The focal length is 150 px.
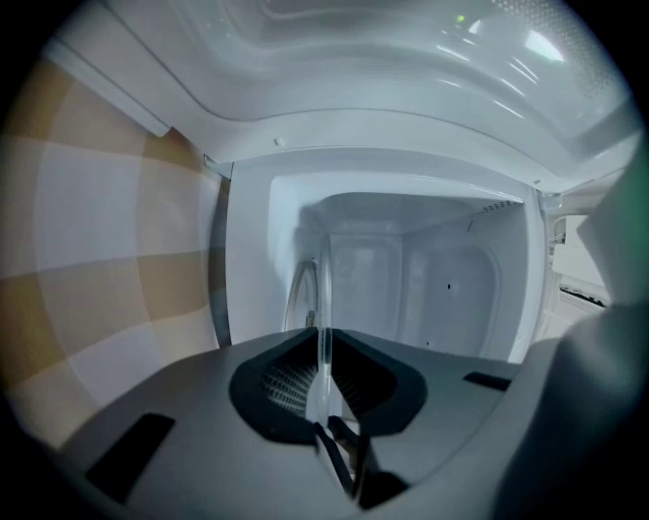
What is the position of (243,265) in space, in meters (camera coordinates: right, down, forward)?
(-0.044, 0.004, 0.077)

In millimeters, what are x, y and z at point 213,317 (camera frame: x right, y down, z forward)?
(-66, 35, 76)

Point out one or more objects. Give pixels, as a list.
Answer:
- glass turntable plate (325,316)

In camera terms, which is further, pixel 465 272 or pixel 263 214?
pixel 465 272

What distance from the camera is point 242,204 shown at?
75mm

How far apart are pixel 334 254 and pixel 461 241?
23.9 centimetres

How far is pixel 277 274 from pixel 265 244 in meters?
0.021

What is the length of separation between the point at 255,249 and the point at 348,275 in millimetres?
276

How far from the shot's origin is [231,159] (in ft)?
0.205

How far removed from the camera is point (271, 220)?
7.8 cm

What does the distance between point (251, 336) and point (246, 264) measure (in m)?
0.043

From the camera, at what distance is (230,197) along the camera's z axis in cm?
7.5

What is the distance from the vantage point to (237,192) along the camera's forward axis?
75 mm

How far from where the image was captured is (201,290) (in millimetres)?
69

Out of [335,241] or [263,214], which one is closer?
[263,214]

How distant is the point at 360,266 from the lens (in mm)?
331

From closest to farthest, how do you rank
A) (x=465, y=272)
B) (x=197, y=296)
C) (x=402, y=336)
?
(x=197, y=296)
(x=465, y=272)
(x=402, y=336)

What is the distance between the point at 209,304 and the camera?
2.90 inches
